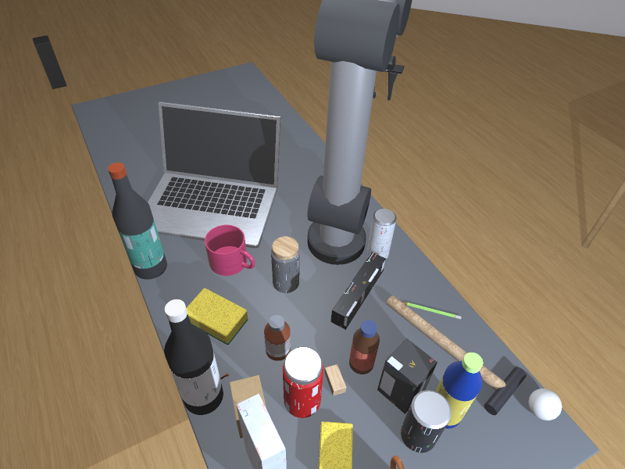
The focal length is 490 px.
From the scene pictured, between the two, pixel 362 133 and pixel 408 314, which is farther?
pixel 408 314

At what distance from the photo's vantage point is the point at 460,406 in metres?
0.839

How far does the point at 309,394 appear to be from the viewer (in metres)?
0.841

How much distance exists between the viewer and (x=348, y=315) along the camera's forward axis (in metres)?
1.019

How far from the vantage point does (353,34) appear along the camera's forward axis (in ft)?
2.565

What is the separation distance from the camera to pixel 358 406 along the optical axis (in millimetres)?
936

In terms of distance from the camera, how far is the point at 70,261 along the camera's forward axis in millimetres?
1992

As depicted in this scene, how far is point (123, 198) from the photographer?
96.6 cm

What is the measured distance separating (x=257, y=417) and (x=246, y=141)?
766 mm

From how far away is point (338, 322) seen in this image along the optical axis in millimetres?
1043

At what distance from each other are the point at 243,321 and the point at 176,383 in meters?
0.226

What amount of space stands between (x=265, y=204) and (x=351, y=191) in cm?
32.1

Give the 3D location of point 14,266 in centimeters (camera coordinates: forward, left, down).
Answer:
(196.5, 119.9, 13.0)

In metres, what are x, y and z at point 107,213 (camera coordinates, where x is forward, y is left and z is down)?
(2.178, 0.915, -0.092)

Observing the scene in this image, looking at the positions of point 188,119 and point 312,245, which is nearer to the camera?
point 312,245

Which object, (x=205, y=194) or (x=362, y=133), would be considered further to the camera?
(x=205, y=194)

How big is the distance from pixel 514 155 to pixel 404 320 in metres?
1.801

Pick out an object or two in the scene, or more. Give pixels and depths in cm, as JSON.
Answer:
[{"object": "ball", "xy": [544, 404], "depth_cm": 89.4}, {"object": "box", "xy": [405, 374], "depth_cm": 85.0}, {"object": "jar", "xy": [302, 381], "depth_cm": 80.8}]
